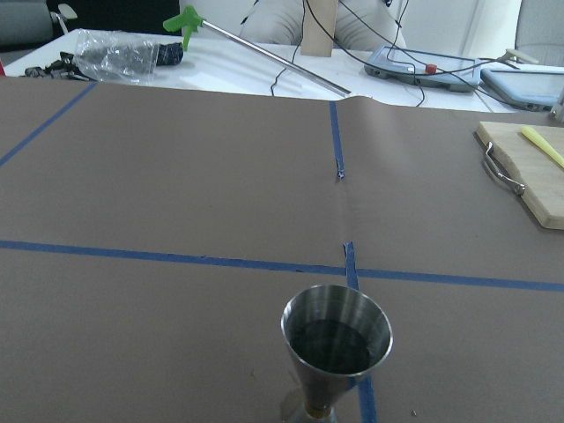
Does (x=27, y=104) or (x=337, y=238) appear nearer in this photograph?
(x=337, y=238)

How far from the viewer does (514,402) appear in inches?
10.89

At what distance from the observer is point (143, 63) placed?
94.2 cm

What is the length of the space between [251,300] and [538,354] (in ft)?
0.731

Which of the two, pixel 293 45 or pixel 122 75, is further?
pixel 293 45

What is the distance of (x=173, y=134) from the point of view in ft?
1.843

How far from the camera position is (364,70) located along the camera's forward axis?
1.143 metres

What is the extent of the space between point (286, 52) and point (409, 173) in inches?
33.68

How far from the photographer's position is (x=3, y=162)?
1.582 feet

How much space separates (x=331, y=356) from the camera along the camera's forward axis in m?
0.209

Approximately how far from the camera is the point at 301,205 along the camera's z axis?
445 millimetres

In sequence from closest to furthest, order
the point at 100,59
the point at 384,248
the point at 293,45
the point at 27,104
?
1. the point at 384,248
2. the point at 27,104
3. the point at 100,59
4. the point at 293,45

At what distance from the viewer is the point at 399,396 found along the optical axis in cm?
27.6

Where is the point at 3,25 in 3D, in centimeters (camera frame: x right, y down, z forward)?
(-134.9, -91.2, 196.1)

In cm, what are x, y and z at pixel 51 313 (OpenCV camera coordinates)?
(-17.9, 7.7, 31.7)

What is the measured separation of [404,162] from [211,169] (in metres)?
0.248

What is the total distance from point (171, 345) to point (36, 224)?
0.206m

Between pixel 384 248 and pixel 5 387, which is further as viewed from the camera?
pixel 384 248

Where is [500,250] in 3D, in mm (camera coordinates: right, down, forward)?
(214, 36, 403)

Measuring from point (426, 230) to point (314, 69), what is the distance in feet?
2.706

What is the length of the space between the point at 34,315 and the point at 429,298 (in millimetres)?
318

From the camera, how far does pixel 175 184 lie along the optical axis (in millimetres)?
465

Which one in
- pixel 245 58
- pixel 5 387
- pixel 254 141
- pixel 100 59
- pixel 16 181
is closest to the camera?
pixel 5 387
